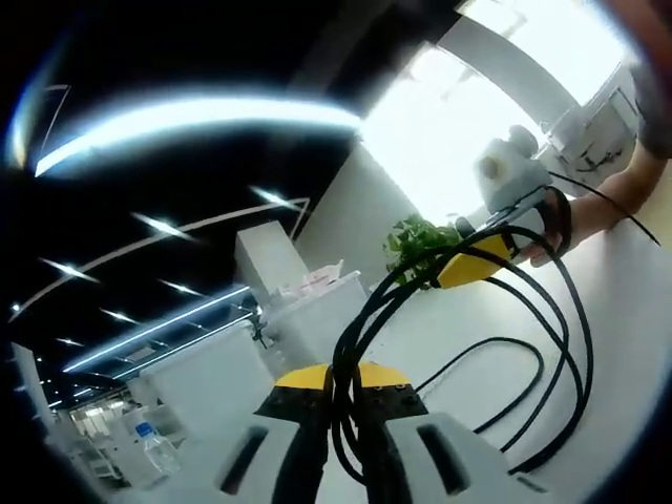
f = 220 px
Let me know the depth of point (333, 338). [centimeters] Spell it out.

seventy-two centimetres

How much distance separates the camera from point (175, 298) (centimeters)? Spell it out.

three hundred thirty-five centimetres

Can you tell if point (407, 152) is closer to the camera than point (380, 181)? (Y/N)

Y

